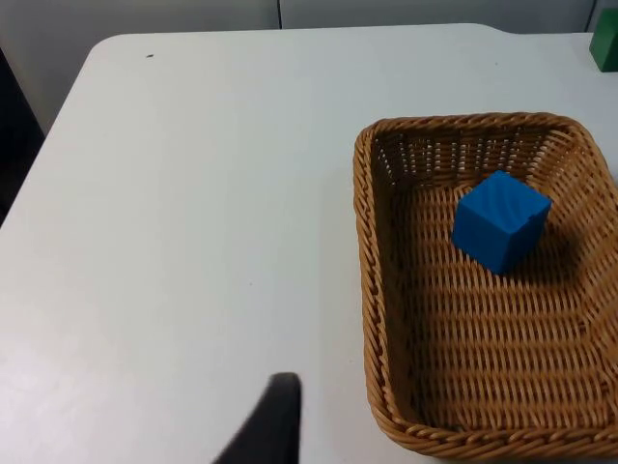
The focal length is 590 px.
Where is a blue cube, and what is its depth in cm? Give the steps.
Location: (500, 217)
Endpoints: (473, 259), (523, 184)
Span in the image = √((523 - 473)² + (259 - 184)²) = 90 px
Physical span ≈ 7.0 cm
Distance = focal length × physical span / span in the image = 590 × 7.0 / 90 = 45.9 cm
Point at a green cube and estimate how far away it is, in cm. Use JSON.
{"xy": [603, 45], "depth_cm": 65.8}
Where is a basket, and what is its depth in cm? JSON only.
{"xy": [488, 366], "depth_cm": 42.8}
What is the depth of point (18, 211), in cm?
57.6
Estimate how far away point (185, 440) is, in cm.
41.4
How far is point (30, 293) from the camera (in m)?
0.51
